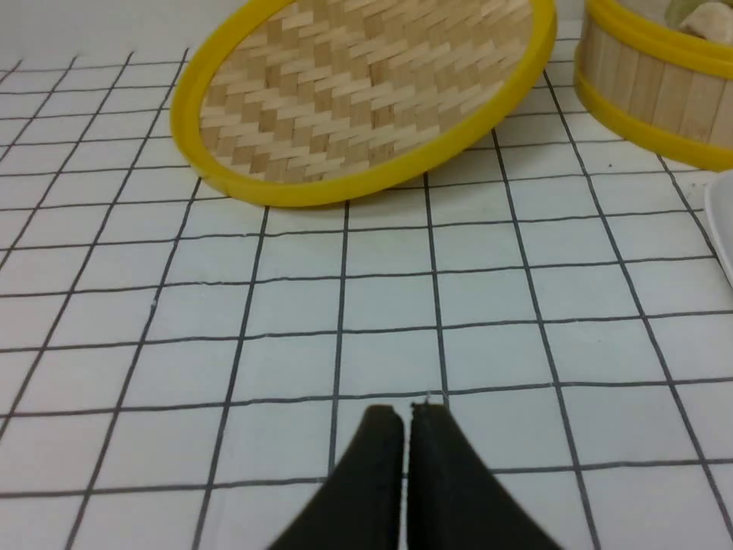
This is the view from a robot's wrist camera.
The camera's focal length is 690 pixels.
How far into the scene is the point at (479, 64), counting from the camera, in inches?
16.8 inches
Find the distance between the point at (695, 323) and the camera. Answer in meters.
0.315 meters
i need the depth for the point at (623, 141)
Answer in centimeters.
43.5 centimeters
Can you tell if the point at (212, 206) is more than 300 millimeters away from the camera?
yes
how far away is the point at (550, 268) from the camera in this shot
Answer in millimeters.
348 millimeters
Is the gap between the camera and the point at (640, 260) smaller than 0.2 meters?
no
